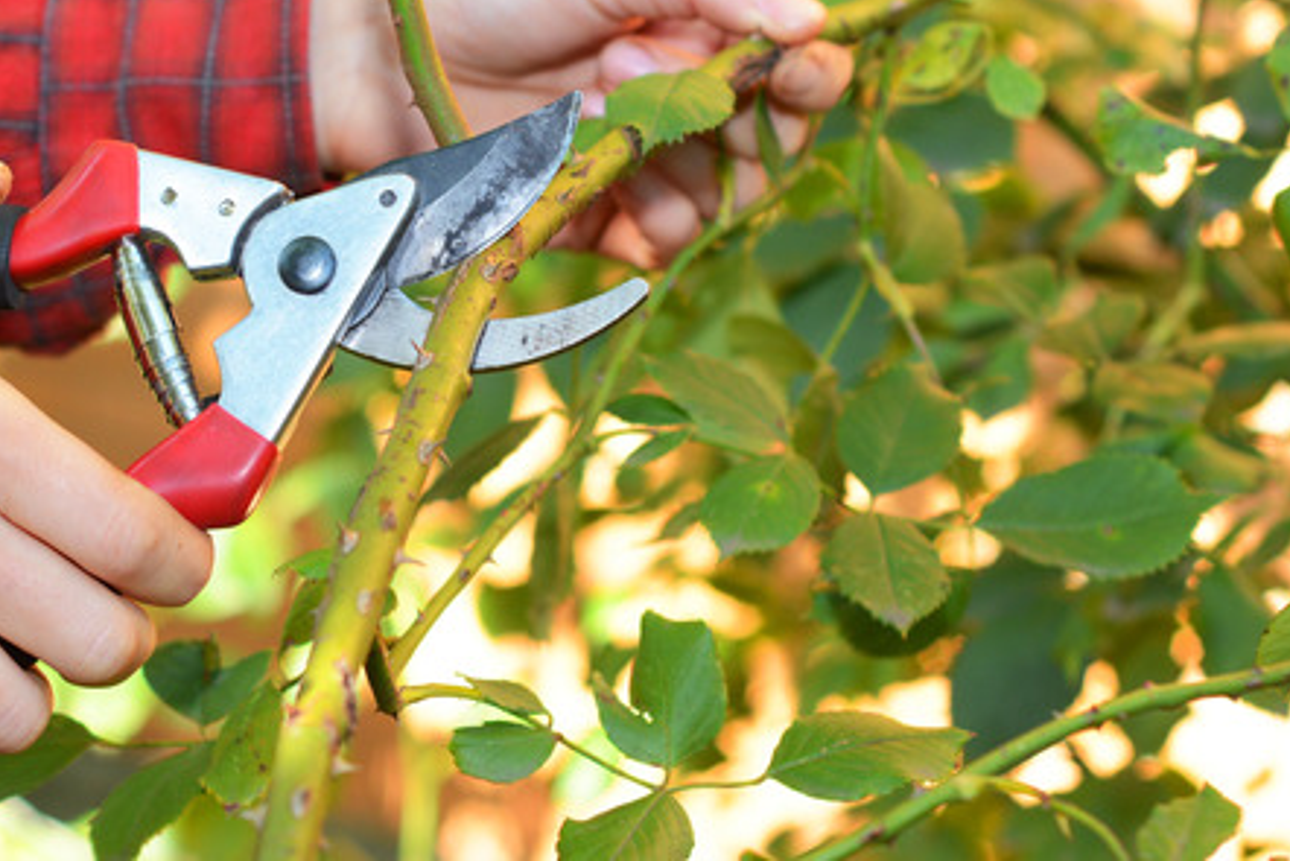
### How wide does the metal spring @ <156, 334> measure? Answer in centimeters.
Looks like 1 centimeter.

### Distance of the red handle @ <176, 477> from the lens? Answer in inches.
Roughly 19 inches from the viewpoint.

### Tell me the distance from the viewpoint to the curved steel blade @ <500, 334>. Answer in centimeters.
Looks like 51 centimeters.

